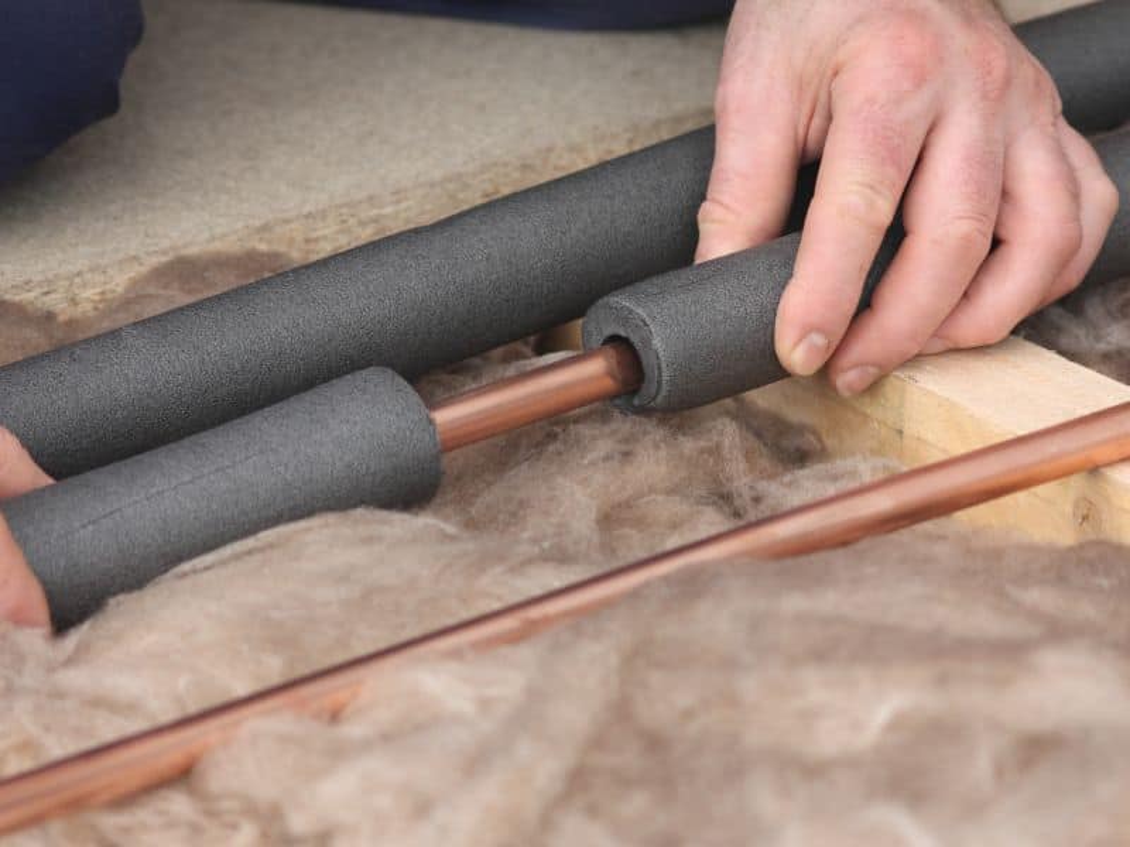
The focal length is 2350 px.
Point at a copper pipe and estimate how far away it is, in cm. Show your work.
Pixel: (538, 395)
Edges: (437, 429), (637, 362)
Apparent size = √((637 - 437)² + (429 - 362)²) = 211 px
Actual size ≈ 5.8 cm
Depth = focal length × actual size / apparent size = 2350 × 5.8 / 211 = 64.6 cm
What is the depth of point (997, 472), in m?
0.599
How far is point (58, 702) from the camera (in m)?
0.552
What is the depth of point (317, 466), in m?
0.602
